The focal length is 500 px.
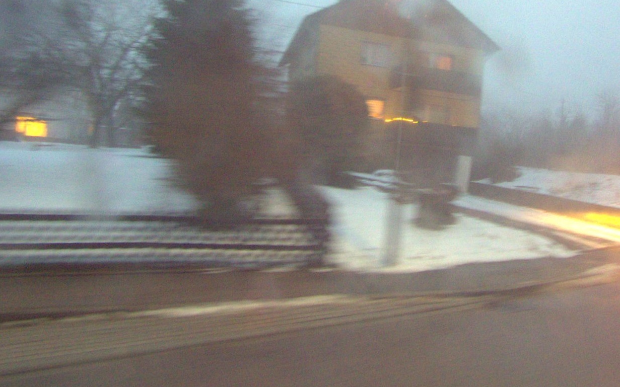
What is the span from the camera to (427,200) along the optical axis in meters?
10.3

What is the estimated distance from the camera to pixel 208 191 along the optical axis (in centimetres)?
869

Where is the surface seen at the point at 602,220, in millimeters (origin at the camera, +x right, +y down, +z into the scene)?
(9015, 798, 15055)

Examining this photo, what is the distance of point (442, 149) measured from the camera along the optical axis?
1086 inches

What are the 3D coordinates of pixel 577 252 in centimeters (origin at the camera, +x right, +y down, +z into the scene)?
(548, 116, 1000)

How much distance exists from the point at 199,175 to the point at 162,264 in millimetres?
1906

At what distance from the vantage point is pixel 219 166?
28.4 feet

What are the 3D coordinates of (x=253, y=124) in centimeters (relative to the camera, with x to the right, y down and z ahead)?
(-90, -107, 796)

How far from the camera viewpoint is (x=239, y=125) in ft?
25.7

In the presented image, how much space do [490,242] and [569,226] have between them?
17.3 ft

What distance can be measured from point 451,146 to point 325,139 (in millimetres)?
15391

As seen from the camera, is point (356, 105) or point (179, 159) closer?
point (179, 159)

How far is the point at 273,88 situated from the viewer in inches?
333

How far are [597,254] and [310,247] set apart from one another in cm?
633

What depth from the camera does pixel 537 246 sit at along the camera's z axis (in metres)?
9.77

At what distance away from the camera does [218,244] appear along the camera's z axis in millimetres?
6986

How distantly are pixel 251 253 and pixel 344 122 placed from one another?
740cm

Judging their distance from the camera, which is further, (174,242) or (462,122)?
(462,122)

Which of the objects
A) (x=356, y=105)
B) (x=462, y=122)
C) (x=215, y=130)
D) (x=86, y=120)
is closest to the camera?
(x=215, y=130)

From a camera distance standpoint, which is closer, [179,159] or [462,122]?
[179,159]

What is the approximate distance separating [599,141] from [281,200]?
19.2 meters

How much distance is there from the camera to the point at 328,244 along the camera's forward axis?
751cm

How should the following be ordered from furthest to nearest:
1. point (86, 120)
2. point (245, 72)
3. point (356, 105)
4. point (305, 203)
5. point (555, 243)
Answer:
point (356, 105) > point (86, 120) > point (555, 243) > point (305, 203) > point (245, 72)
